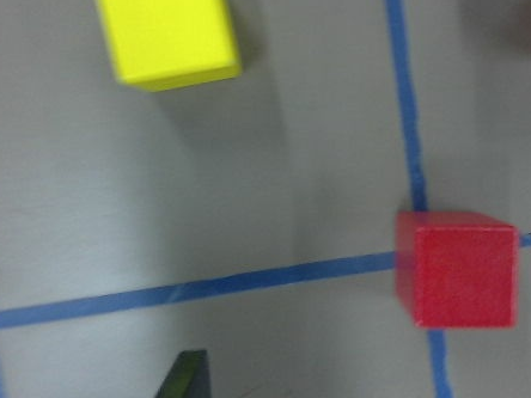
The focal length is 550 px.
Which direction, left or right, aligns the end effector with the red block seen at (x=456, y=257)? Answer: Right.
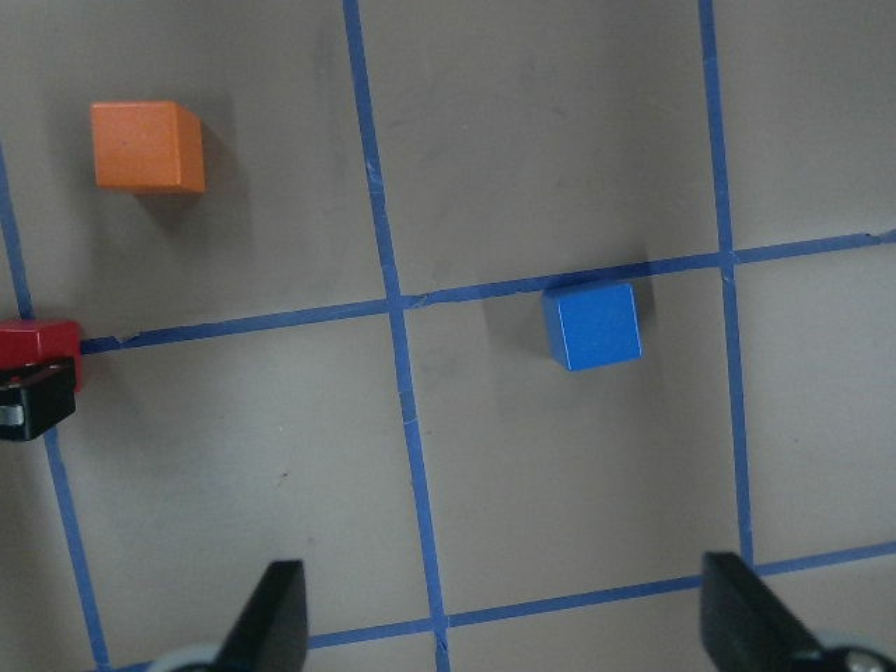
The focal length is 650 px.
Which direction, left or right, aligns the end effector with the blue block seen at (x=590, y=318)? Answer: Right.
